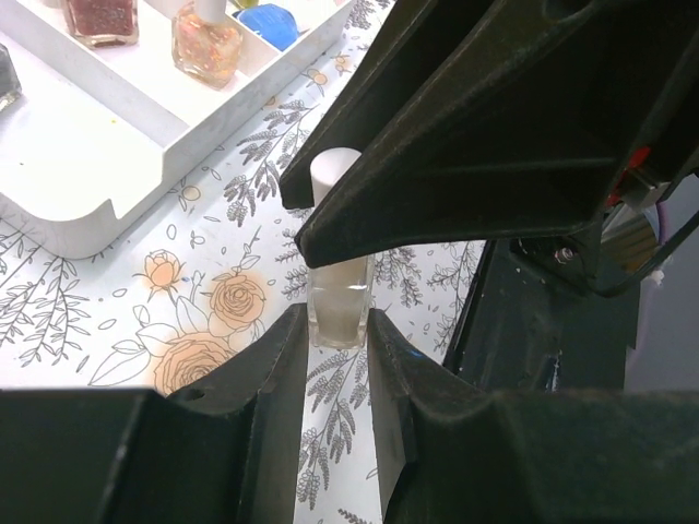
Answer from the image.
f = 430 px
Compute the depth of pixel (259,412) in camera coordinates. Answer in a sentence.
From where the picture was taken, pixel (259,412) is about 6.6 cm away.
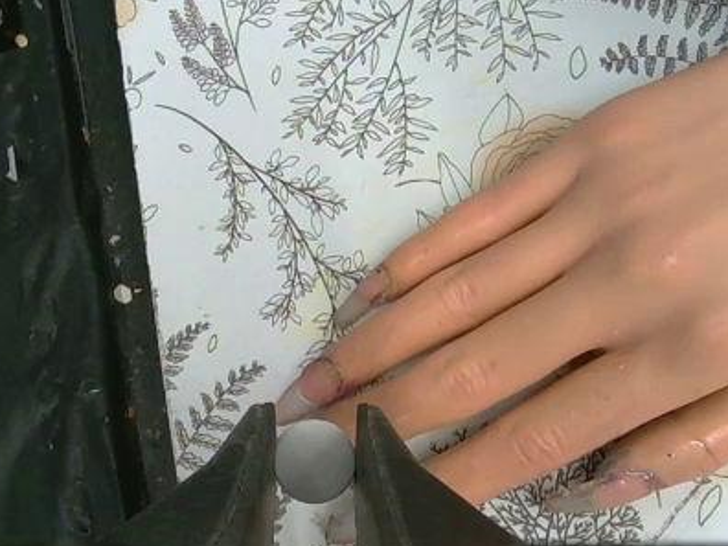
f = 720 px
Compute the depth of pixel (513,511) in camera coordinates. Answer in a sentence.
From where the picture was taken, pixel (513,511) is about 18.1 cm away.
